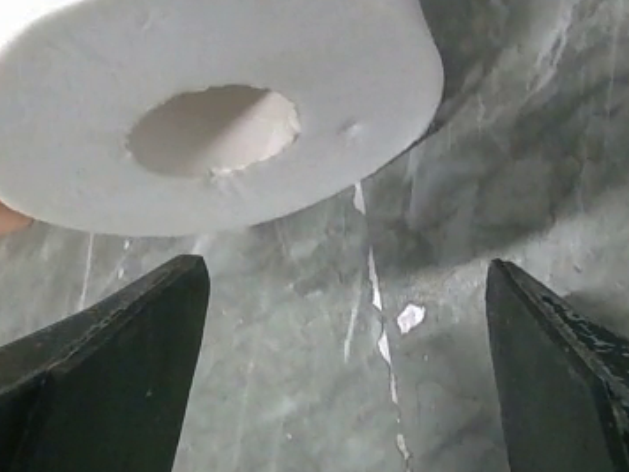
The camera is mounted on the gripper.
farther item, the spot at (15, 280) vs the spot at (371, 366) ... the spot at (15, 280)
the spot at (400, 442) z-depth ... 0.174 meters
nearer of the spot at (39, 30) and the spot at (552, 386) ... the spot at (552, 386)
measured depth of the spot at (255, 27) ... 0.125 meters
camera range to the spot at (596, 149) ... 0.155 meters
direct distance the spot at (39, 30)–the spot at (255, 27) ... 0.036 meters
